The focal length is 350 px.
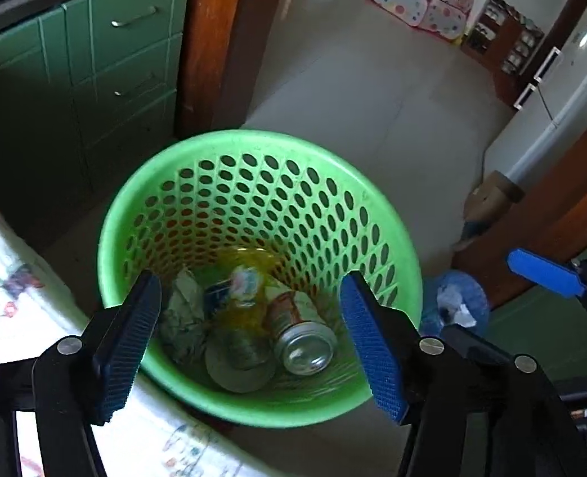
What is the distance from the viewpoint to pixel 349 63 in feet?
6.740

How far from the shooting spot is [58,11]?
43.5 centimetres

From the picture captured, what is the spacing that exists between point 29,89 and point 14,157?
0.163 metres

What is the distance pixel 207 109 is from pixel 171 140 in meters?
0.196

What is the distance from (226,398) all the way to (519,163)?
173.4 centimetres

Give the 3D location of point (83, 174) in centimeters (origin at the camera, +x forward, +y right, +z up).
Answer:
(83.5, -58.8, 16.7)

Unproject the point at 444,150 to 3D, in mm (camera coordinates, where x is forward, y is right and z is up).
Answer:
(1852, 893, 481)

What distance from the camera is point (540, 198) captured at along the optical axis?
0.939 metres

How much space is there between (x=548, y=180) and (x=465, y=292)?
465 mm

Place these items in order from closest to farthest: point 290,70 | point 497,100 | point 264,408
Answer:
point 264,408 < point 290,70 < point 497,100

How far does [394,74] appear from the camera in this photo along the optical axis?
218.8 cm

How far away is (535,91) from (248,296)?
6.396ft

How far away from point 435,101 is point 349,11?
1.304 metres

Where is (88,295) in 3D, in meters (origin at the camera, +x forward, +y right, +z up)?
(0.865, -0.578, -0.183)

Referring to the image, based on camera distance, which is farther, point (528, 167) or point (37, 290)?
point (528, 167)

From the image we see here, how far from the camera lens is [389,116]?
73.08 inches

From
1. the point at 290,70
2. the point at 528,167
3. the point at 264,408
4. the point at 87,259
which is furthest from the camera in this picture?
the point at 290,70

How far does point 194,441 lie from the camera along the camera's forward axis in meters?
0.174

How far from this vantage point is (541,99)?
1.370 metres

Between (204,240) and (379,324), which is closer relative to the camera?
(379,324)

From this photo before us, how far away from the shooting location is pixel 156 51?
0.787 m

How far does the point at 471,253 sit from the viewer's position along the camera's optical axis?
50.65 inches

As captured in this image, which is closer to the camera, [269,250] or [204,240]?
[204,240]
